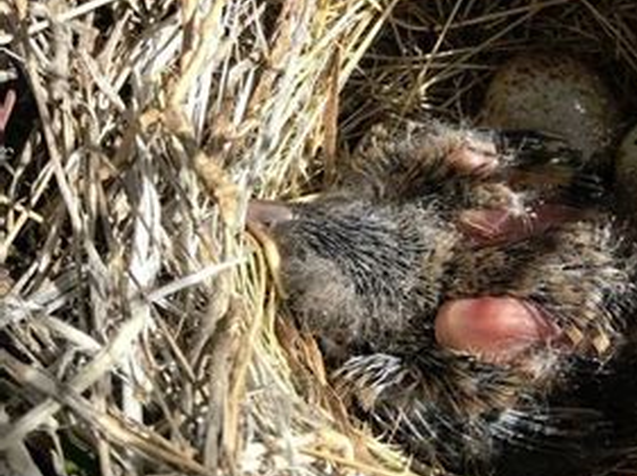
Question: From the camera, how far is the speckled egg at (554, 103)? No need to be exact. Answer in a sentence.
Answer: It's 305 mm away.

